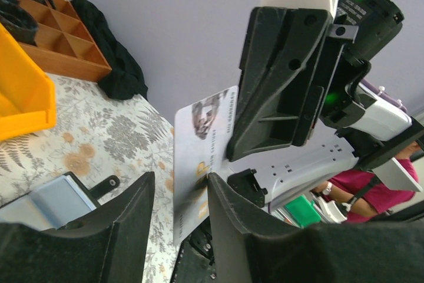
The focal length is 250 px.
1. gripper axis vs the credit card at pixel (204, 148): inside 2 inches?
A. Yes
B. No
A. Yes
